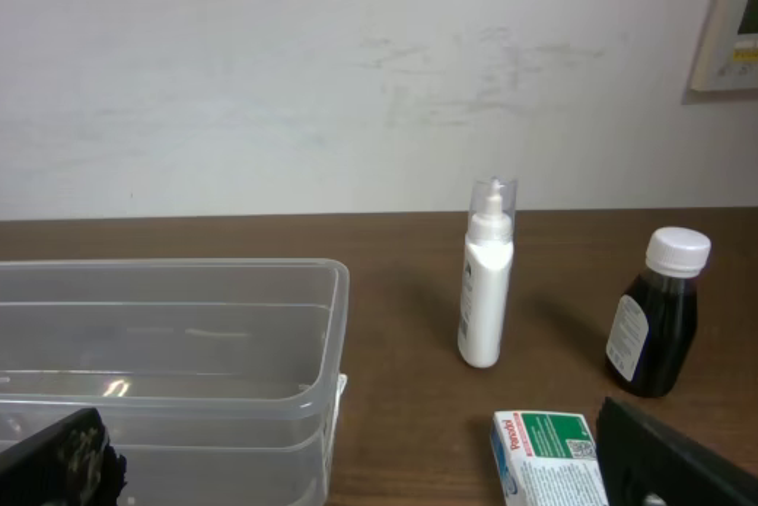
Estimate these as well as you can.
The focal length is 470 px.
### Judging by the photo, is the white spray bottle left of the gripper fingertips or right of them?
Right

### left or right: the white cap seen at (678, 253) position relative to gripper in the image?
Right

### Express, in the camera's frame, the shift needed to bring the white spray bottle seen at (487, 274) to the location of the green-and-white box seen at (553, 464): left/right, up/down, forward/back.
Right: 0.012 m, down: 0.096 m and back: 0.068 m

### If you start at the white cap seen at (678, 253) and move toward the green-and-white box seen at (553, 464) in the picture, do you go down or up?
Down

